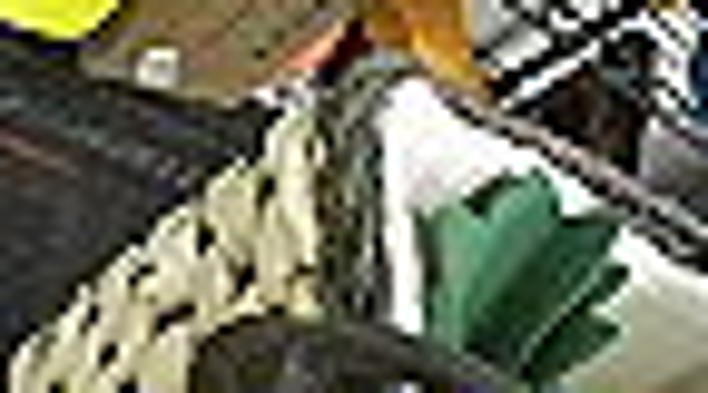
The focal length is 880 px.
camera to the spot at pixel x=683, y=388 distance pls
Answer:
0.406 m from the camera.
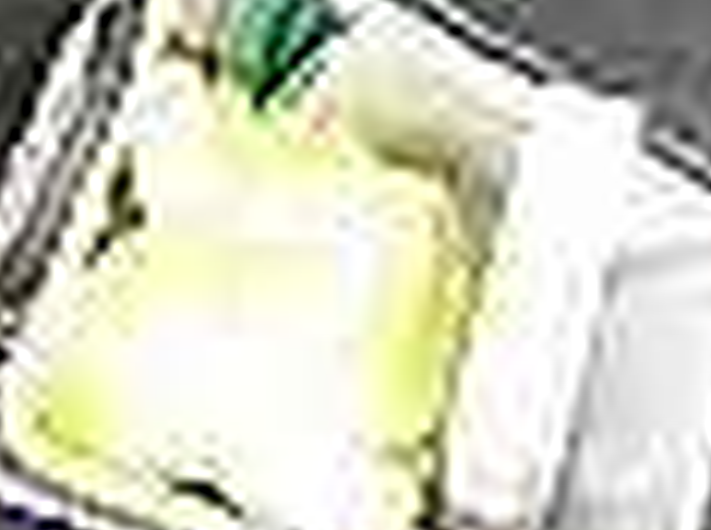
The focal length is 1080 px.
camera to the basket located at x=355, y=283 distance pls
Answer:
0.489 m from the camera.
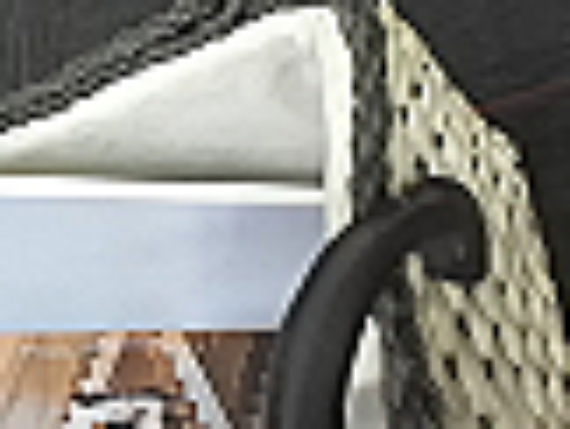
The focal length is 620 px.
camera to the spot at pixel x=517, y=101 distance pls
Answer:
0.865 m from the camera.
